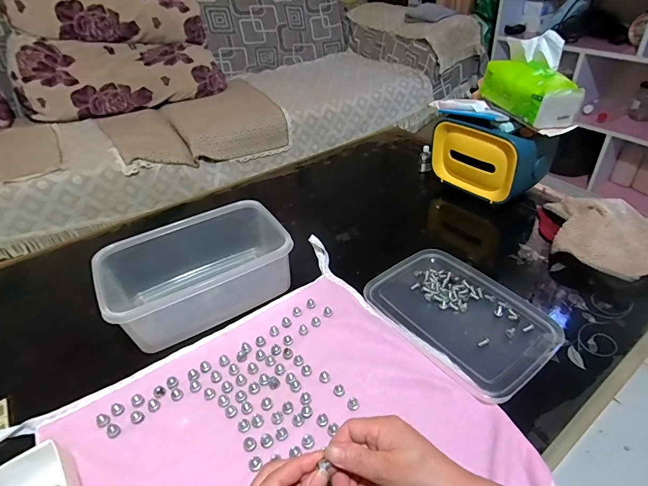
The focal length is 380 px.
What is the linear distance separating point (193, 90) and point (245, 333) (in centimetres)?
134.1

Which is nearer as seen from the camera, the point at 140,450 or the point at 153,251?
the point at 140,450

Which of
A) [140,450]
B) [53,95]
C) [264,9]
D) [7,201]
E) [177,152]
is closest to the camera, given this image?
[140,450]

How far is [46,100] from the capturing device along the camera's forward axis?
142.2cm

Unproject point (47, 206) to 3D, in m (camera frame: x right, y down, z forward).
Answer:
(-0.738, -0.099, 1.108)

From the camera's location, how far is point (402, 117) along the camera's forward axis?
1.741 m

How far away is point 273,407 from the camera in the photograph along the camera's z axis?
1.421 ft

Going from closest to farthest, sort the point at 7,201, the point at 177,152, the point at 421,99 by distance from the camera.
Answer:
the point at 7,201, the point at 177,152, the point at 421,99

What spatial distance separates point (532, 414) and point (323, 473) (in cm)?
23.9

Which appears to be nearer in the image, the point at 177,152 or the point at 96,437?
the point at 96,437

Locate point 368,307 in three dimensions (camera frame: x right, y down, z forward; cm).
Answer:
(6.4, 9.0, 52.7)

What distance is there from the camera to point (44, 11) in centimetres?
138.4

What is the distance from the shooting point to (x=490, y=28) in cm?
225.2

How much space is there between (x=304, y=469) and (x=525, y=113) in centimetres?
59.0

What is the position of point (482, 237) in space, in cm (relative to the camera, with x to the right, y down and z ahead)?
(32.5, -1.0, 74.6)

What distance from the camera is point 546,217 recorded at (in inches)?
25.52

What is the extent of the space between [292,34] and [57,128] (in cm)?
127.3

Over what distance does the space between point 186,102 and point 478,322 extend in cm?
146.7

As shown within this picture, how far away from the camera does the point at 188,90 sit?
156.1 cm

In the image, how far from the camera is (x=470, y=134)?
2.171 feet

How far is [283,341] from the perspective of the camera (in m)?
0.497

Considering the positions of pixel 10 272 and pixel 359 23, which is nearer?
pixel 10 272

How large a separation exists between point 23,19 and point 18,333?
1346 mm
